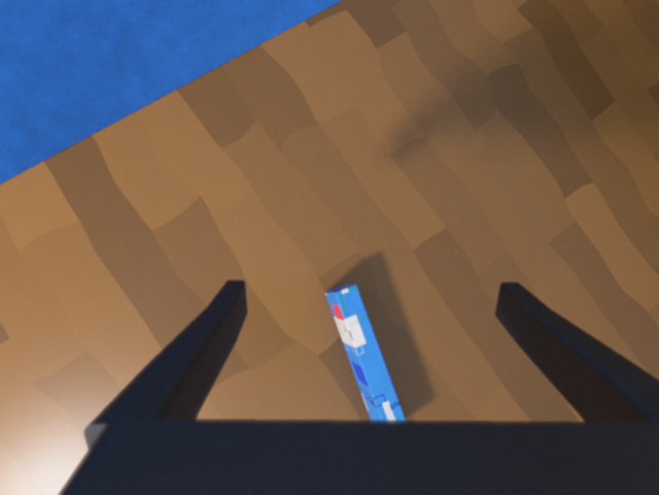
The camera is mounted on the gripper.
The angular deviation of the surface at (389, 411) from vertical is 90°.
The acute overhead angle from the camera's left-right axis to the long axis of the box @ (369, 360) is 70°.
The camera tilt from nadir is 13°.
